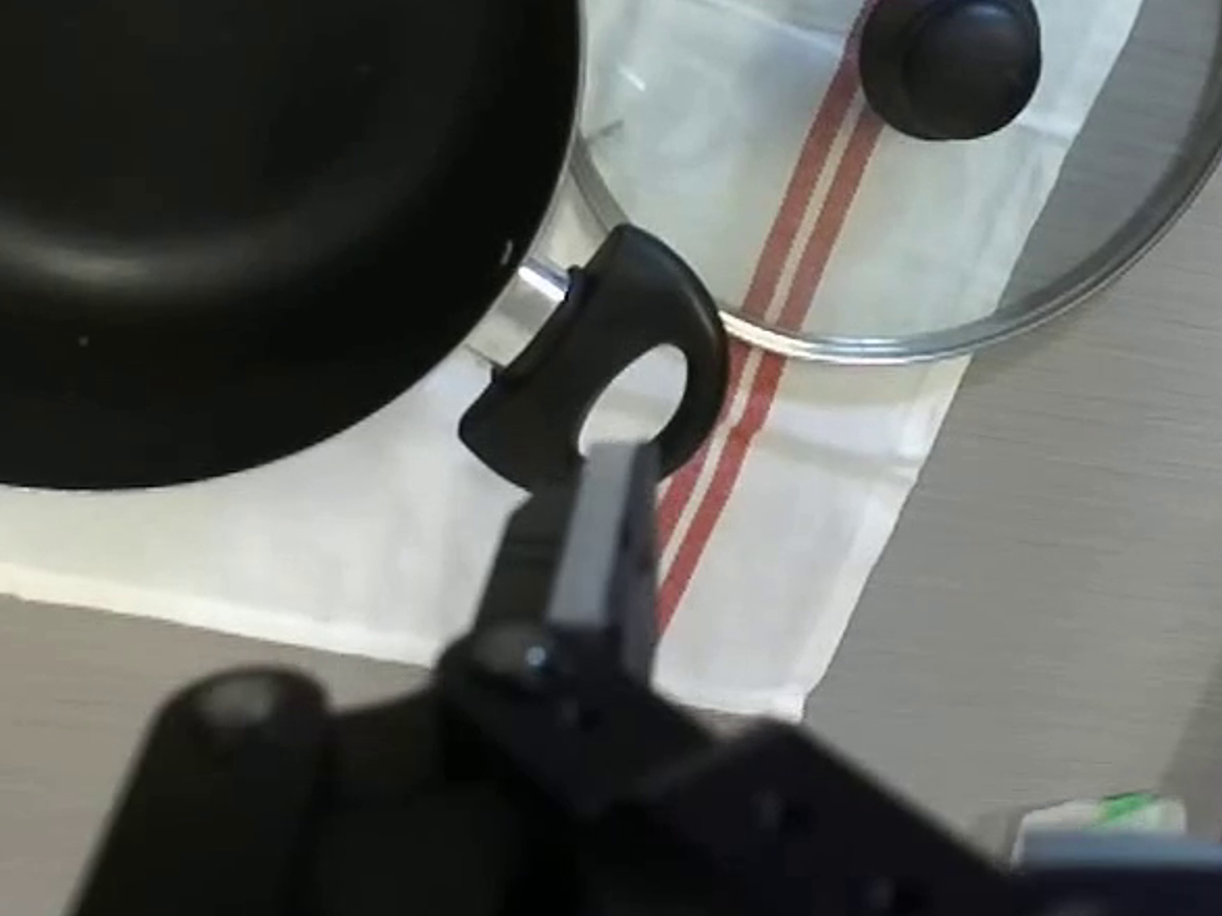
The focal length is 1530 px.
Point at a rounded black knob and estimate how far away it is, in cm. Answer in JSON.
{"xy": [950, 28], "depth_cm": 46.1}
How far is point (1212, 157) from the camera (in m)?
0.540
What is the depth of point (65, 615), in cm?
51.8
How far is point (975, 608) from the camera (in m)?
0.613
